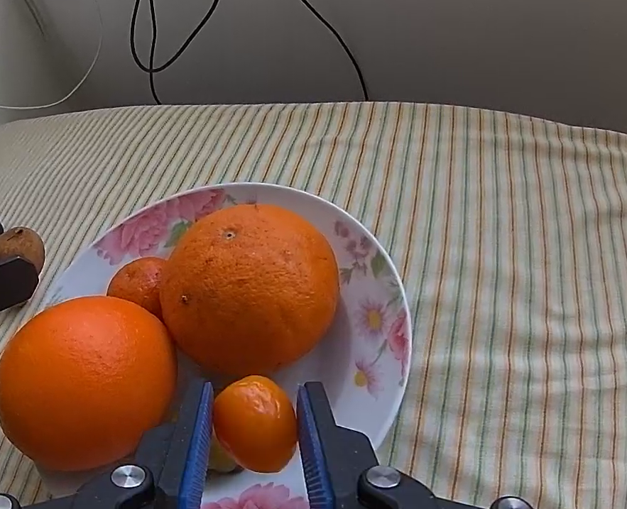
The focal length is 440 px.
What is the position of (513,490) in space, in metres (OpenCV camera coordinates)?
(0.084, 0.091, 0.144)

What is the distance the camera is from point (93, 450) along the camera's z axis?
12.4cm

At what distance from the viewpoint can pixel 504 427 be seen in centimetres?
16.1

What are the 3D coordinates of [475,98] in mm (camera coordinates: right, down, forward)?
(176, -165, 423)

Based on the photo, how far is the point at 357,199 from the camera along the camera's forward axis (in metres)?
0.252

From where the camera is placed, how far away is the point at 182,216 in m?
0.227

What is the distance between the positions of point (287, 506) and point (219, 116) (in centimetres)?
28.3

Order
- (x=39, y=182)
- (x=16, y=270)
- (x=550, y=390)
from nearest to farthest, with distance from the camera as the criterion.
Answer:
(x=16, y=270) → (x=550, y=390) → (x=39, y=182)

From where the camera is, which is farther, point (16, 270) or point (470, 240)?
point (470, 240)

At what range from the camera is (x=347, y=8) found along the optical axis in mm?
380

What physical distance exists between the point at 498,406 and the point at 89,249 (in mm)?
216

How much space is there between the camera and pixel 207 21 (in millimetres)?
413

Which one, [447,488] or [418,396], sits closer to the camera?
[447,488]

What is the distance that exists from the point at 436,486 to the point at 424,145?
202 millimetres

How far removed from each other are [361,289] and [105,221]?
0.616 ft

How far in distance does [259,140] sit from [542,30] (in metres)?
0.297

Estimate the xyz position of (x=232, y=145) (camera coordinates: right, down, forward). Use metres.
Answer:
(-0.056, -0.077, 0.299)

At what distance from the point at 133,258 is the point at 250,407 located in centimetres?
14.0

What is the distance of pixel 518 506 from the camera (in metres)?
0.068

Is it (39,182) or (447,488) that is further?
(39,182)

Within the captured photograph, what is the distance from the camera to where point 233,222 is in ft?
0.546

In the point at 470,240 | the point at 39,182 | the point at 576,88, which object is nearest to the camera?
the point at 470,240

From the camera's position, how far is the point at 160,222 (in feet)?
0.740
